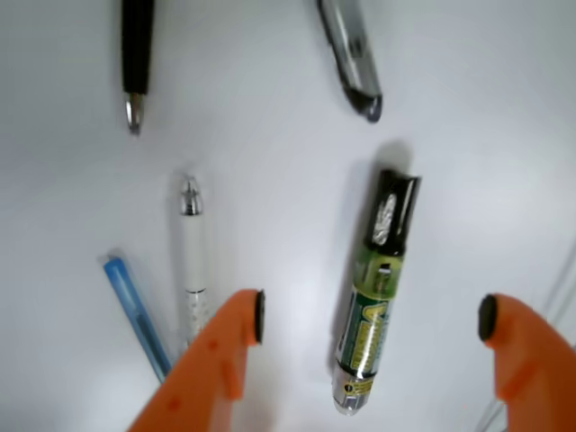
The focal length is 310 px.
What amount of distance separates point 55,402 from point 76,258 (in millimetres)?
101

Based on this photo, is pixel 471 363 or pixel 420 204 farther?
pixel 471 363

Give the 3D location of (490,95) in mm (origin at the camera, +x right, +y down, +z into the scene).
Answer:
(79, -52, 127)

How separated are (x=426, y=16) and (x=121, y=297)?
17.5 centimetres

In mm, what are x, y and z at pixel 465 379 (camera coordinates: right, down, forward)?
(99, 93, 182)

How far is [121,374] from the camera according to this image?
16.9cm

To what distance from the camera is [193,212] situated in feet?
0.426

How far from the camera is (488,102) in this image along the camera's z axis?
0.128 metres

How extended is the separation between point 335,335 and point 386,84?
125mm

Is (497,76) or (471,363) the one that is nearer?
(497,76)

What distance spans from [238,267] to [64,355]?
0.108 m

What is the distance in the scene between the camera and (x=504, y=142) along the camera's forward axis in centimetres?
13.3

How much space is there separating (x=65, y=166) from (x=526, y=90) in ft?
0.639

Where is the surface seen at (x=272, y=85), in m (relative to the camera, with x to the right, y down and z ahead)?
(-0.010, -0.054, 0.122)

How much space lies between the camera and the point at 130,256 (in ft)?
0.472

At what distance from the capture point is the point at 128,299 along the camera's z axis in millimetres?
144

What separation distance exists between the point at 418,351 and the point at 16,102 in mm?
223

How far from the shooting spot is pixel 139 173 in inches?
5.15

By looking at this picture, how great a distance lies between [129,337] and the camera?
160 mm

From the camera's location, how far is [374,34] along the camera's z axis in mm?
118
